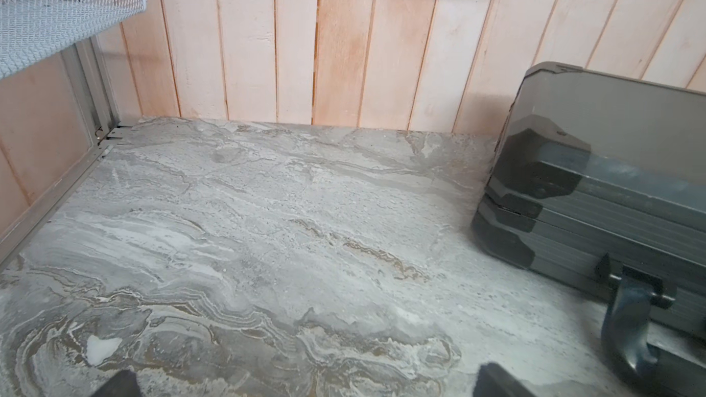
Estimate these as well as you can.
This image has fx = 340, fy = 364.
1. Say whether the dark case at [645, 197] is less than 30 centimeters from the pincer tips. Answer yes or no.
Yes
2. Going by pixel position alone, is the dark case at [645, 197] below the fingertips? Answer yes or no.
No
